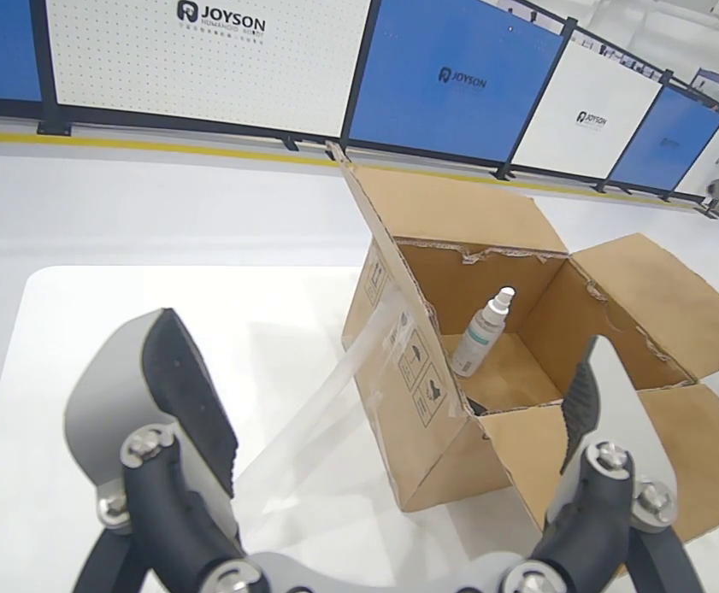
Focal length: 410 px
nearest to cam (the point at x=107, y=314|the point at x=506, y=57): the point at x=107, y=314
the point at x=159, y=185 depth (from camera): 1.92 m
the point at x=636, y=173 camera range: 3.90 m
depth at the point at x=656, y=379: 0.43 m
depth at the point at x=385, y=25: 2.29 m
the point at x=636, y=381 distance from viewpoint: 0.46 m
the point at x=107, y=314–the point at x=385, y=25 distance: 2.41 m
